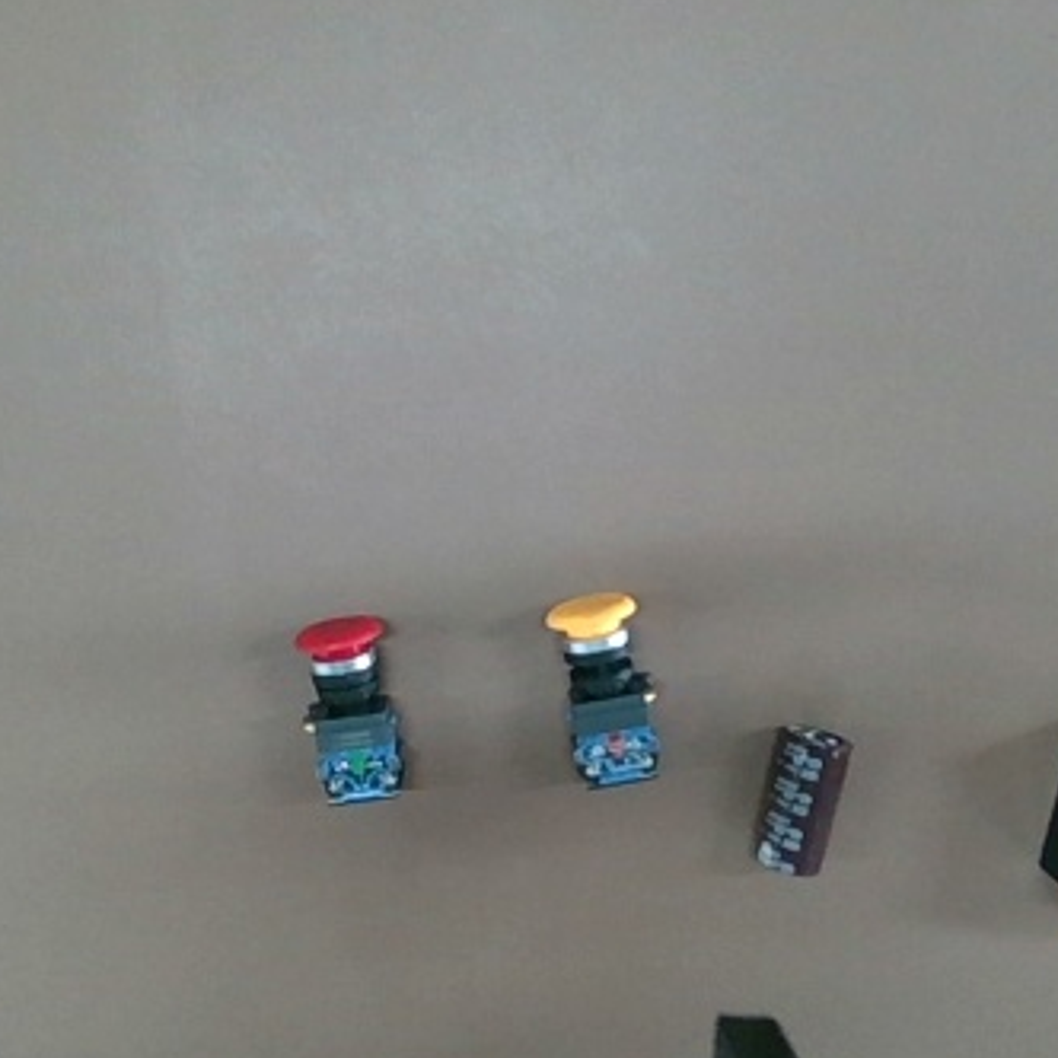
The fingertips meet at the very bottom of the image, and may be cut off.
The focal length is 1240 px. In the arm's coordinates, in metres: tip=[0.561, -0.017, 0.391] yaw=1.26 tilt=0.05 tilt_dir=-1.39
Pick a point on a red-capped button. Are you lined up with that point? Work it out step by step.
Red-capped button: pixel (342, 638)
Going straight down, the gripper lands at: (449, 609)
Offset right in the picture ≈ -0.045 m
Offset up in the picture ≈ -0.008 m
Picture right, in the arm's axes = (cos(yaw), sin(yaw)) = (cos(1.26), sin(1.26)) = (0.306, 0.952)
Picture up, in the arm's axes = (-sin(yaw), cos(yaw)) = (-0.952, 0.306)
Move = offset right * picture right + offset up * picture up = -0.045 * (0.306, 0.952) + (-0.008) * (-0.952, 0.306) = (-0.006, -0.045) m
Target = tip + move = (0.561, -0.017) + (-0.006, -0.045) = (0.555, -0.062) m
Distance to move = sqrt((-0.006)^2 + (-0.045)^2) = 0.045 m
Lined up (within 0.02 m)? 0.045 >= 0.02, so no
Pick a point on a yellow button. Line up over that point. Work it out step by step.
Yellow button: pixel (587, 616)
Going straight down, the gripper lands at: (449, 609)
Offset right in the picture ≈ 0.059 m
Offset up in the picture ≈ 0.001 m
Picture right, in the arm's axes = (cos(yaw), sin(yaw)) = (cos(1.26), sin(1.26)) = (0.306, 0.952)
Picture up, in the arm's axes = (-sin(yaw), cos(yaw)) = (-0.952, 0.306)
Move = offset right * picture right + offset up * picture up = 0.059 * (0.306, 0.952) + 0.001 * (-0.952, 0.306) = (0.017, 0.056) m
Target = tip + move = (0.561, -0.017) + (0.017, 0.056) = (0.578, 0.039) m
Distance to move = sqrt(0.017^2 + 0.056^2) = 0.059 m
Lined up to begin with (within 0.02 m)? 0.059 >= 0.02, so no
